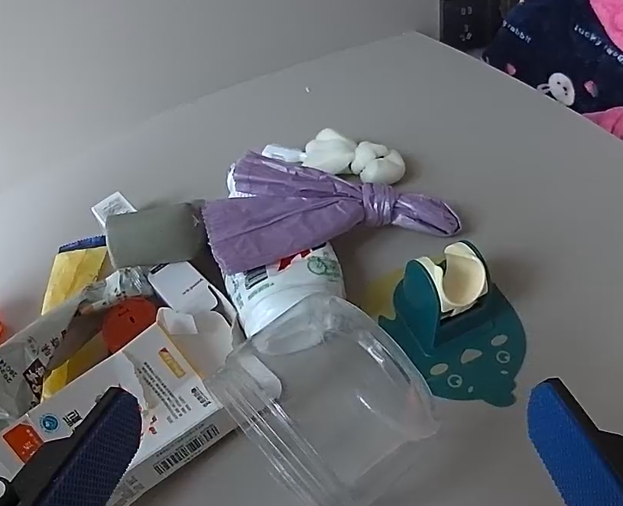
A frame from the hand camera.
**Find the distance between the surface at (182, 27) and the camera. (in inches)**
17.1

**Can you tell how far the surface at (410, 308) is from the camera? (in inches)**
9.9

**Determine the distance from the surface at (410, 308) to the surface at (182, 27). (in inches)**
14.6

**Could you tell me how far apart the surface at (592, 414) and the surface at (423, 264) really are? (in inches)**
4.8

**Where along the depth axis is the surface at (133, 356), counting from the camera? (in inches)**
8.7

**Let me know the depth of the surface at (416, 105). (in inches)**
16.7

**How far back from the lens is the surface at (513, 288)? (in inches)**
10.5

